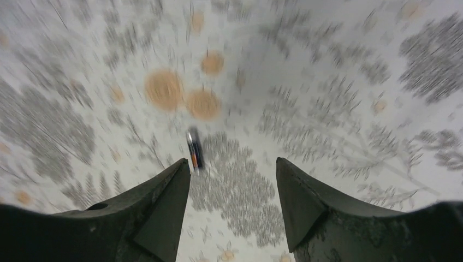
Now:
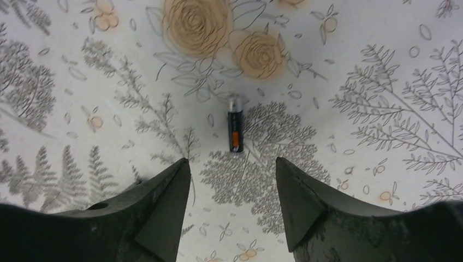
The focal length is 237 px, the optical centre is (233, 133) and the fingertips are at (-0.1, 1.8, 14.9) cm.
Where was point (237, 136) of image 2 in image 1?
[195, 157]
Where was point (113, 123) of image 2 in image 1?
[126, 155]
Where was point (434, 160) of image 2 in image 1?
[357, 166]
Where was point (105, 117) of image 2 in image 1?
[121, 152]
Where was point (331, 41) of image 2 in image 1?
[245, 88]
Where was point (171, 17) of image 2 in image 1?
[149, 90]
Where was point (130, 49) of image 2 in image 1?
[130, 110]
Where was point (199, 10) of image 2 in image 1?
[163, 84]
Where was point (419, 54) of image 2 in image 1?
[309, 88]
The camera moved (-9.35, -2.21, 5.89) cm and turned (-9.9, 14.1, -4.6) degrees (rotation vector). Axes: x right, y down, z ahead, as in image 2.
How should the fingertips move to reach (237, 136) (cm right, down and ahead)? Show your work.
Match in image 1: (195, 157)
Lens distortion: small
Corrected for the turn = (195, 157) rotated by (9.9, -14.1, 4.6) degrees = (131, 110)
Parallax in x = 131 - 237 = -106 px
Pixels from centre = 131 - 233 = -102 px
Depth = (focal length * move right - pixels from centre * move ahead) / parallax = (237 * (-9.35) - (-102) * 5.89) / (-106) = (-2215.95 - (-600.78)) / (-106) = -1615.17 / (-106) = 15.2 cm
Right of the camera = (x - centre x) * depth / focal length = (237 - 233) * 15.2 / 237 = 0.3 cm
Down from the camera = (y - centre y) * depth / focal length = (136 - 133) * 15.2 / 237 = 0.2 cm
Offset = (right, down, depth) - fingertips = (0.3, 0.2, 15.2) - (-0.1, 1.8, 14.9) = (0.4, -1.6, 0.3) cm
Between the fingers? maybe
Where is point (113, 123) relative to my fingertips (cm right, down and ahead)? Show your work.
Match in image 1: (126, 155)
Lens distortion: small
Corrected for the turn = (126, 155) rotated by (9.9, -14.1, 4.6) degrees = (45, 101)
Parallax in x = 45 - 113 = -68 px
Pixels from centre = 45 - 233 = -188 px
Depth = (focal length * move right - pixels from centre * move ahead) / parallax = (237 * (-9.35) - (-188) * 5.89) / (-68) = (-2215.95 - (-1107.32)) / (-68) = -1108.63 / (-68) = 16.3 cm
Right of the camera = (x - centre x) * depth / focal length = (113 - 233) * 16.3 / 237 = -8.3 cm
Down from the camera = (y - centre y) * depth / focal length = (123 - 133) * 16.3 / 237 = -0.7 cm
Offset = (right, down, depth) - fingertips = (-8.3, -0.7, 16.3) - (-0.1, 1.8, 14.9) = (-8.2, -2.5, 1.4) cm
Between the fingers? no
